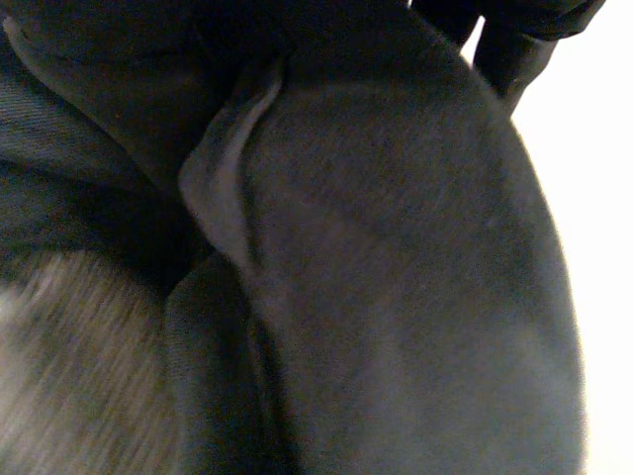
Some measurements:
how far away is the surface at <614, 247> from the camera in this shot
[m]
Around 0.479 metres
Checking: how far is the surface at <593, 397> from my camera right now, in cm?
Around 45.6 centimetres
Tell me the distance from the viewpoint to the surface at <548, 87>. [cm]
Around 50.9 centimetres
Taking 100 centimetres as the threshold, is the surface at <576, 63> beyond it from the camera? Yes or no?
No
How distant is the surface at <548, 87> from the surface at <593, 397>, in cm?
Around 39.0 centimetres
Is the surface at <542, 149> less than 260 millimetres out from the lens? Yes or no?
No
